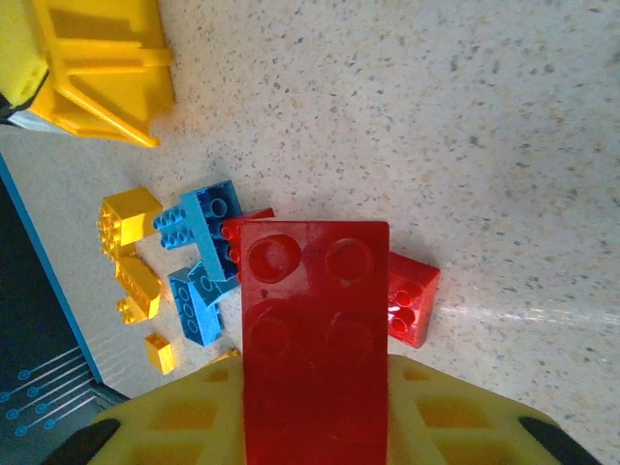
From this vantage point, how far off is pixel (276, 413)?
A: 2.4 centimetres
B: 7.8 centimetres
C: 1.4 centimetres
D: 4.3 centimetres
Answer: B: 7.8 centimetres
What depth does the camera see pixel (121, 400) at?
A: 8.2 centimetres
B: 33.2 centimetres
C: 16.5 centimetres
D: 66.7 centimetres
Answer: D: 66.7 centimetres
How far off is pixel (513, 342) from pixel (71, 383)?
A: 48.4 centimetres
B: 84.9 centimetres
Answer: B: 84.9 centimetres
Which is nearer to the camera, would you say: pixel (44, 202) or pixel (513, 342)?
A: pixel (44, 202)
B: pixel (513, 342)
Answer: B: pixel (513, 342)
